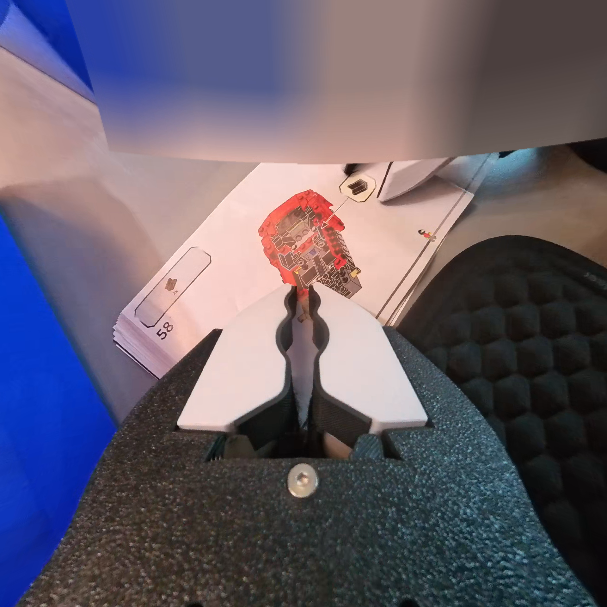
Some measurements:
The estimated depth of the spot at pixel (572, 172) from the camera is 6.3 in.
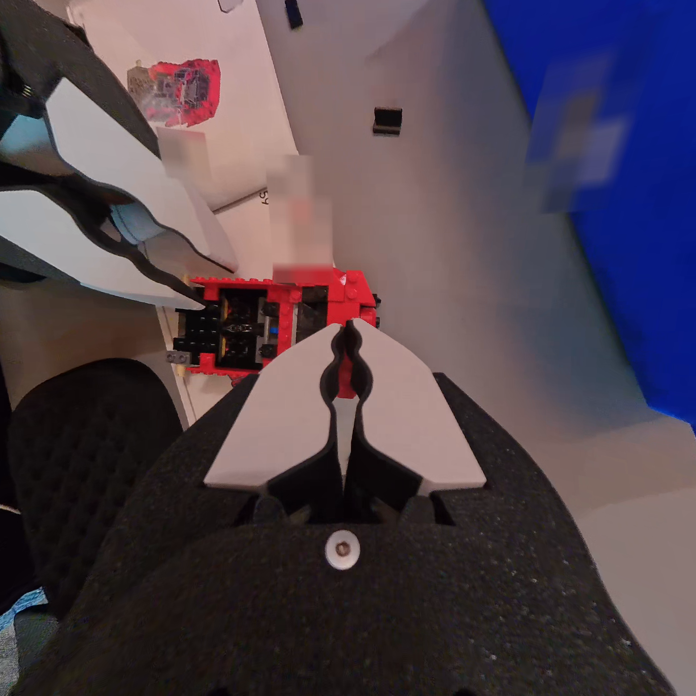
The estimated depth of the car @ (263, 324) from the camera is 6.9 in.
